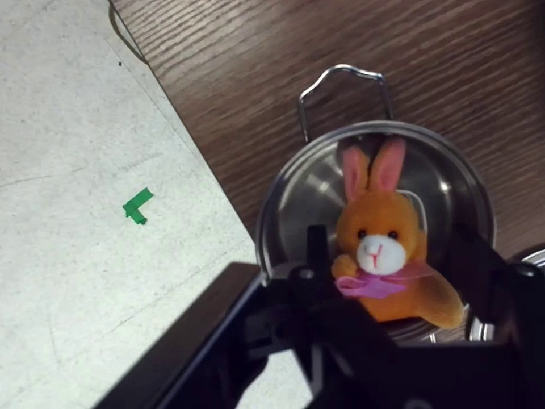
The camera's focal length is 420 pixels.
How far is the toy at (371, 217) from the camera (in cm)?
16.3
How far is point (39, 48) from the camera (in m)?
0.801
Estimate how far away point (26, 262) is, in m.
0.910
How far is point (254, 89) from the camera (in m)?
0.182
